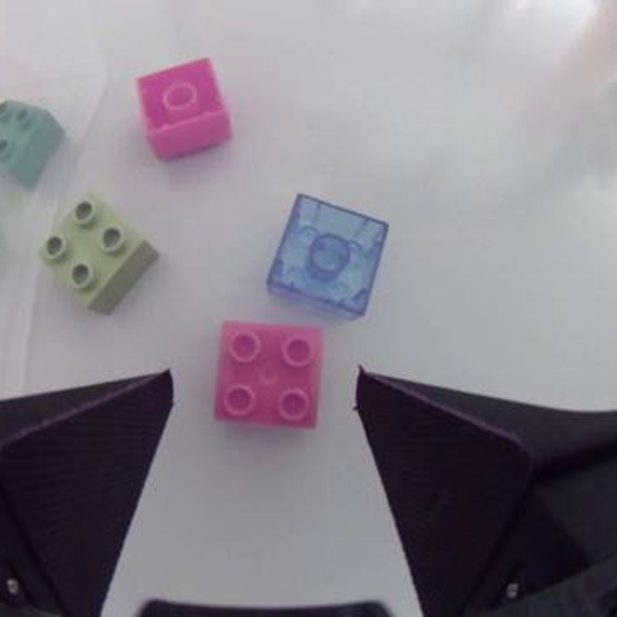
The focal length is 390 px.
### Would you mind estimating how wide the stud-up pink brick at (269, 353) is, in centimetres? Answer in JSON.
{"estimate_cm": 3.0}

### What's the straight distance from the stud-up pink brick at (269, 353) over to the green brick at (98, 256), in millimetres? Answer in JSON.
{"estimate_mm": 66}

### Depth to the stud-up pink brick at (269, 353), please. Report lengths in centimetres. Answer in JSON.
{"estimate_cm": 11.5}

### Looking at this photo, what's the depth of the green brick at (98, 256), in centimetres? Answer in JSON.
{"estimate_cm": 12.3}

